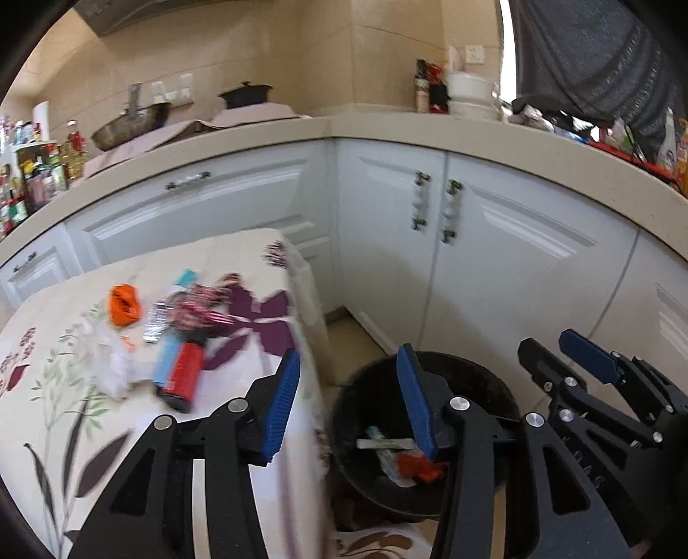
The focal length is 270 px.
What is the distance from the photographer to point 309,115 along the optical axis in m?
0.965

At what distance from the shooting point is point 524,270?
0.344 metres

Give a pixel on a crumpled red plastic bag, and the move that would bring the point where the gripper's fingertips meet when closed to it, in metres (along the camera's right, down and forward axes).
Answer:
(419, 467), offset (0.116, 0.251, 0.209)

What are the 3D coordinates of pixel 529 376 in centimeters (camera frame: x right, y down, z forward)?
(32.8, 15.9, 37.4)

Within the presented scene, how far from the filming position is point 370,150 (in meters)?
0.566

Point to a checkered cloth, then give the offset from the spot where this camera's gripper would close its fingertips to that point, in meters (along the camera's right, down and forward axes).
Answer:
(202, 305), offset (-0.125, -0.020, 0.073)

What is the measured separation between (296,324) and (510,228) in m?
0.341

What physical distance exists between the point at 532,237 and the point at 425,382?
351 millimetres

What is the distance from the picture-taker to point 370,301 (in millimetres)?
831

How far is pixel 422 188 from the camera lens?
0.449 m

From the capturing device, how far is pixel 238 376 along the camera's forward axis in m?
0.176

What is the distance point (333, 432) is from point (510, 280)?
35.4 cm

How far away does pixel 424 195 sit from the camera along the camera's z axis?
461mm

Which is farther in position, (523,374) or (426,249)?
(426,249)

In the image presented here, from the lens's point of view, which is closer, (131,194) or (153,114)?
(131,194)

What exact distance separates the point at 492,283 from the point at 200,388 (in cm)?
44.4

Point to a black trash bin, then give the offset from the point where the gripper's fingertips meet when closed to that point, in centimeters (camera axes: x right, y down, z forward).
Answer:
[482, 379], offset (21.4, 10.9, 23.2)

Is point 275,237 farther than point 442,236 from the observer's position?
No

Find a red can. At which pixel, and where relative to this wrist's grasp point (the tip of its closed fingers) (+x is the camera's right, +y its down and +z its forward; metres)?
[183,370], offset (-0.116, 0.023, 0.023)

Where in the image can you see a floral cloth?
(52, 422)

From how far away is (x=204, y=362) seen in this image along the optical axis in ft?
0.603

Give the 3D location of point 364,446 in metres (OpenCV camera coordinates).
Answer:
(0.029, 0.263, 0.382)

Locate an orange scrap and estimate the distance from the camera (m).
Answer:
[125, 303], 0.212 m
